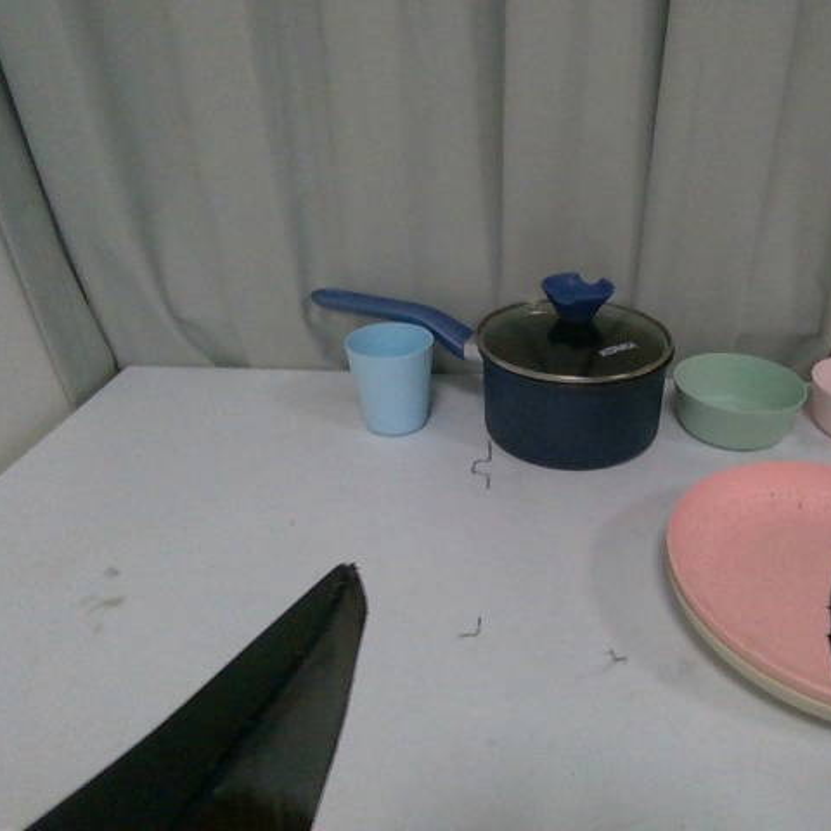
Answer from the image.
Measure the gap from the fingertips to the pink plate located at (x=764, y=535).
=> around 43.4 cm
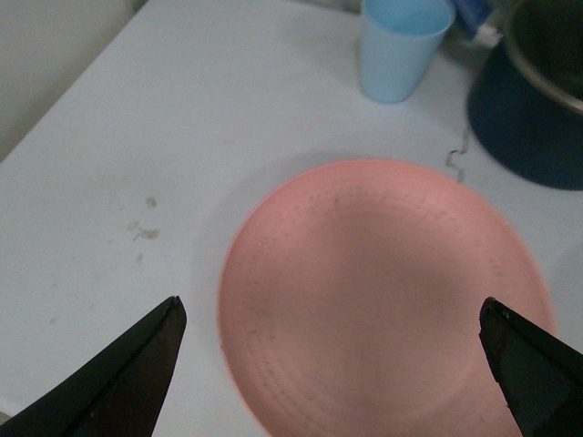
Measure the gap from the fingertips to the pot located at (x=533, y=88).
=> around 26.6 cm
